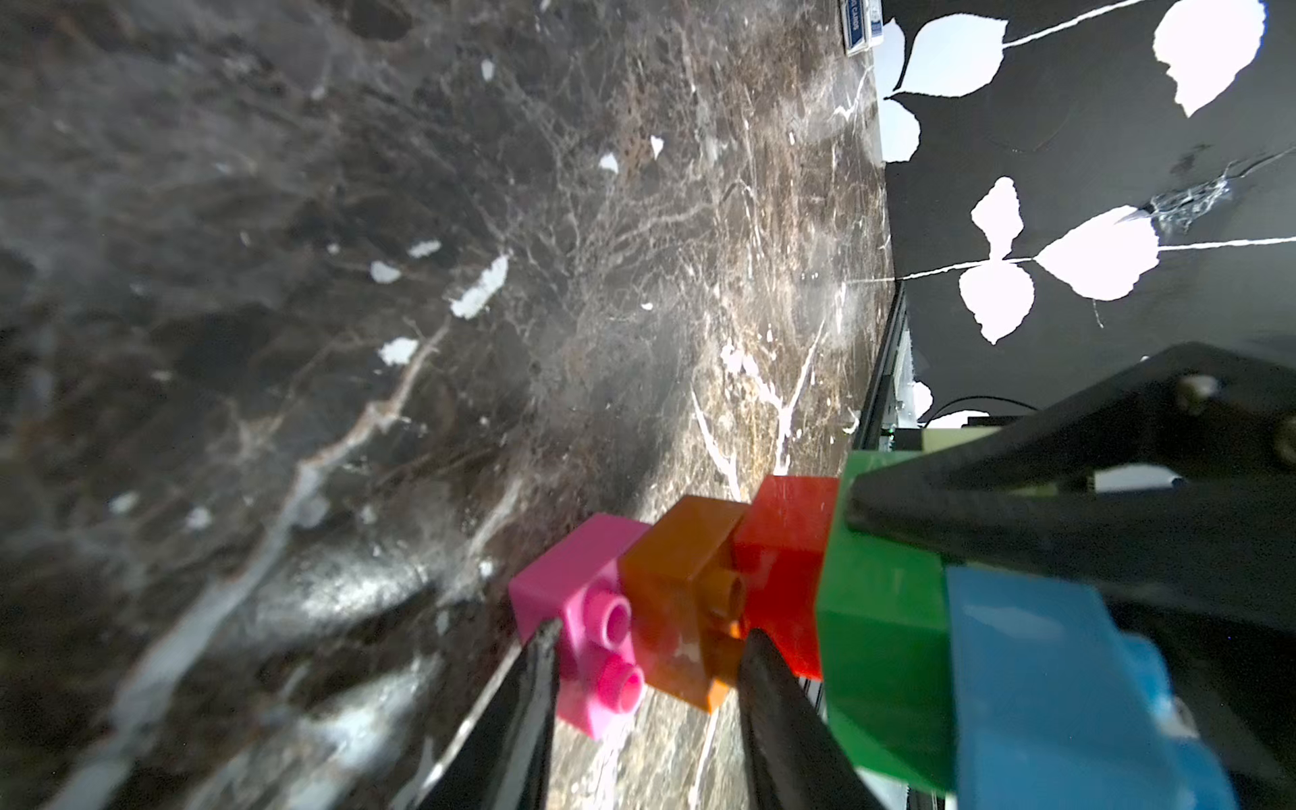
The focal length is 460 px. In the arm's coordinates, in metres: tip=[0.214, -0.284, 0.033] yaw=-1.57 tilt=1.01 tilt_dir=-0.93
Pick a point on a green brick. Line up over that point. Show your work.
Green brick: at (879, 603)
Where the gripper would land: (637, 649)
Offset right in the image ≈ 0.007 m
Offset up in the image ≈ 0.017 m
Image right, in the arm's axes = (cos(yaw), sin(yaw)) = (cos(-1.57), sin(-1.57)) = (0.001, -1.000)
Image up, in the arm's axes = (-sin(yaw), cos(yaw)) = (1.000, 0.001)
Move = offset right × image right + offset up × image up = 0.007 × (0.001, -1.000) + 0.017 × (1.000, 0.001) = (0.017, -0.007) m
Target = tip + move = (0.214, -0.284) + (0.017, -0.007) = (0.231, -0.291) m
Distance to move = √(0.017² + (-0.007)²) = 0.018 m
Lined up already (within 0.02 m)? 0.018 < 0.02, so yes
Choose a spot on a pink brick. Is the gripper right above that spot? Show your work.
Pink brick: at (569, 586)
Where the gripper would land: (637, 649)
Offset right in the image ≈ -0.010 m
Offset up in the image ≈ 0.013 m
Image right, in the arm's axes = (cos(yaw), sin(yaw)) = (cos(-1.57), sin(-1.57)) = (0.001, -1.000)
Image up, in the arm's axes = (-sin(yaw), cos(yaw)) = (1.000, 0.001)
Move = offset right × image right + offset up × image up = -0.010 × (0.001, -1.000) + 0.013 × (1.000, 0.001) = (0.013, 0.010) m
Target = tip + move = (0.214, -0.284) + (0.013, 0.010) = (0.227, -0.274) m
Distance to move = √(0.013² + 0.010²) = 0.016 m
Lined up (within 0.02 m)? 0.016 < 0.02, so yes
